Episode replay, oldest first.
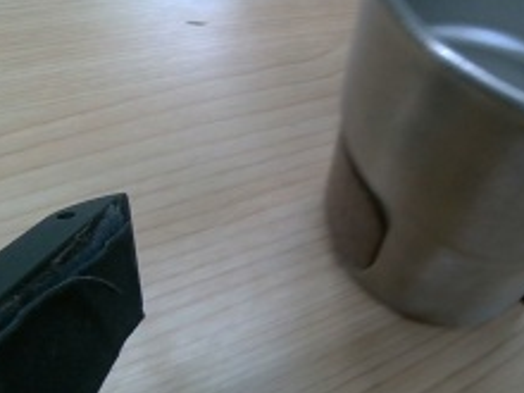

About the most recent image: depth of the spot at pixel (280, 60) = 0.192 meters
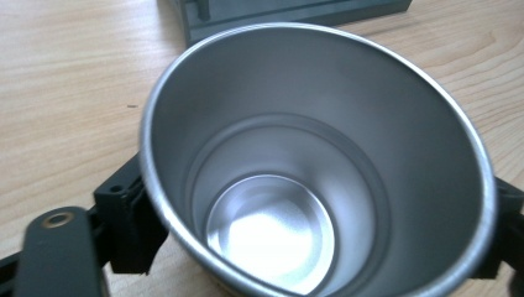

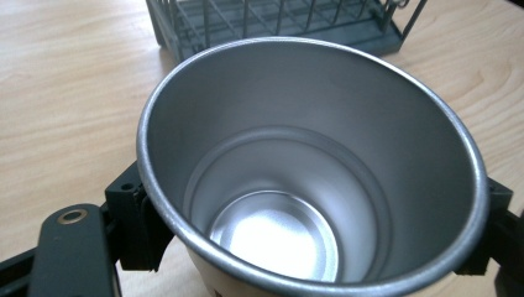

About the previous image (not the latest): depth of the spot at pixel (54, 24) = 0.204 meters
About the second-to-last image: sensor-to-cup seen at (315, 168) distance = 0.120 meters
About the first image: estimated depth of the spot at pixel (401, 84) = 0.084 meters
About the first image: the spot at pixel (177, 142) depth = 0.171 meters
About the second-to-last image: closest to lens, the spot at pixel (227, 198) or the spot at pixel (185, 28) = the spot at pixel (227, 198)
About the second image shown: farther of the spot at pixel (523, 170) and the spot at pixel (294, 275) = the spot at pixel (523, 170)
